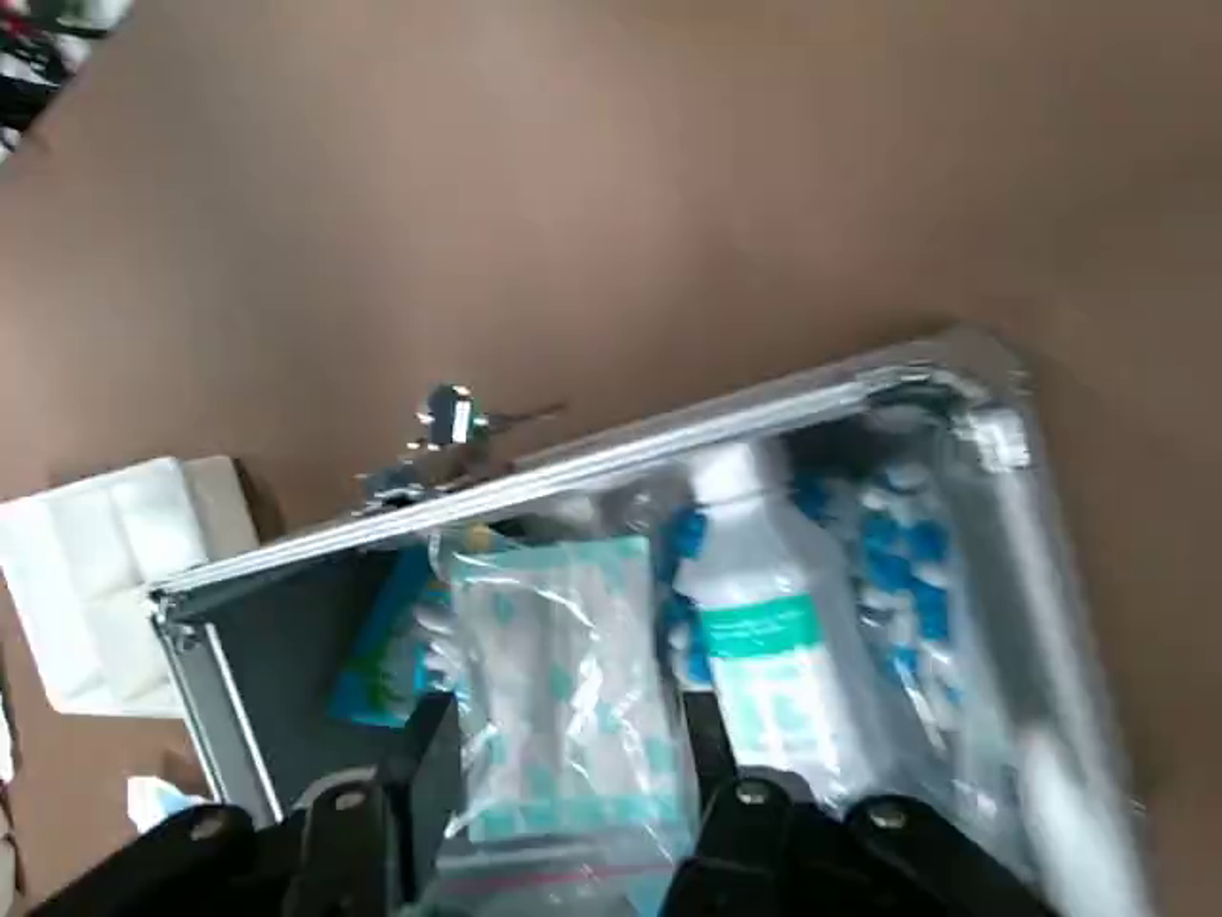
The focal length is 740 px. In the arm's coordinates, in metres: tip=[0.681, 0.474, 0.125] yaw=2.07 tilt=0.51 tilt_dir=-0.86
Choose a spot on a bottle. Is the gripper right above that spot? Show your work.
Bottle: pixel (758, 640)
Where the gripper would land: (692, 610)
Offset right in the picture: about 0.021 m
Offset up in the picture: about -0.003 m
Picture right, in the arm's axes = (cos(yaw), sin(yaw)) = (cos(2.07), sin(2.07)) = (-0.479, 0.878)
Picture up, in the arm's axes = (-sin(yaw), cos(yaw)) = (-0.878, -0.479)
Move = offset right * picture right + offset up * picture up = 0.021 * (-0.479, 0.878) + (-0.003) * (-0.878, -0.479) = (-0.007, 0.020) m
Target = tip + move = (0.681, 0.474) + (-0.007, 0.020) = (0.674, 0.494) m
Length of the move = sqrt((-0.007)^2 + 0.020^2) = 0.021 m
Lined up (within 0.02 m)? 0.021 >= 0.02, so no
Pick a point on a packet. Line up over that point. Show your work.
Packet: pixel (554, 705)
Where the gripper would land: (692, 610)
Offset right in the picture: about -0.040 m
Offset up in the picture: about -0.036 m
Picture right, in the arm's axes = (cos(yaw), sin(yaw)) = (cos(2.07), sin(2.07)) = (-0.479, 0.878)
Picture up, in the arm's axes = (-sin(yaw), cos(yaw)) = (-0.878, -0.479)
Move = offset right * picture right + offset up * picture up = -0.040 * (-0.479, 0.878) + (-0.036) * (-0.878, -0.479) = (0.051, -0.018) m
Target = tip + move = (0.681, 0.474) + (0.051, -0.018) = (0.732, 0.456) m
Length of the move = sqrt(0.051^2 + (-0.018)^2) = 0.054 m
Lined up before moving (within 0.02 m)? 0.054 >= 0.02, so no
